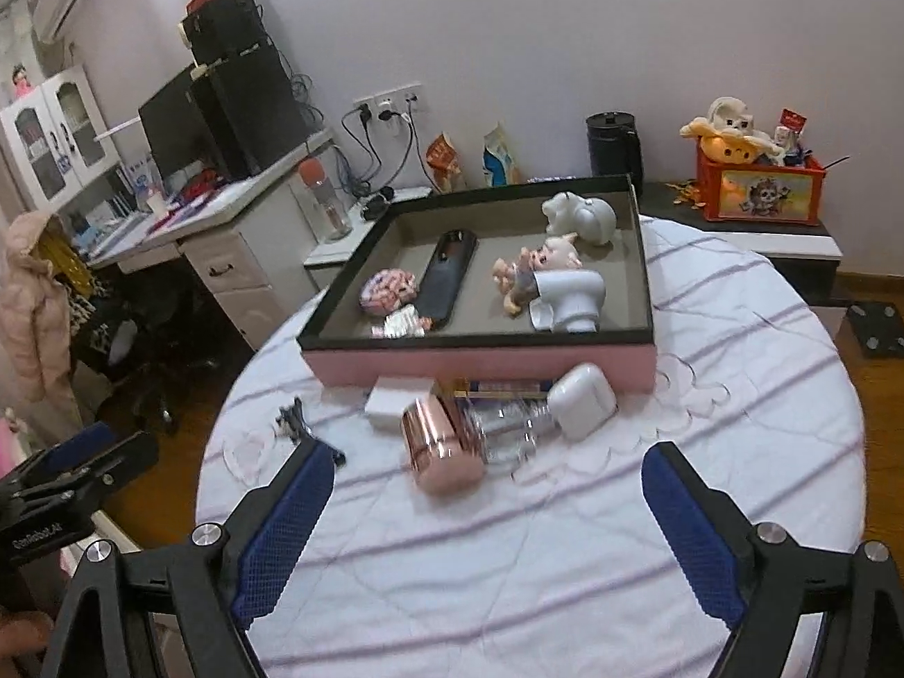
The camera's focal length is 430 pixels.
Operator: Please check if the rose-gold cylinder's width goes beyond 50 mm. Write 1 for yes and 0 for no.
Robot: 0
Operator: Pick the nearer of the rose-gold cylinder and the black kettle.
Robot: The rose-gold cylinder
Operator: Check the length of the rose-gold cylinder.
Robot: About 64 mm
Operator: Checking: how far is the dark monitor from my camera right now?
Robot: About 1202 mm
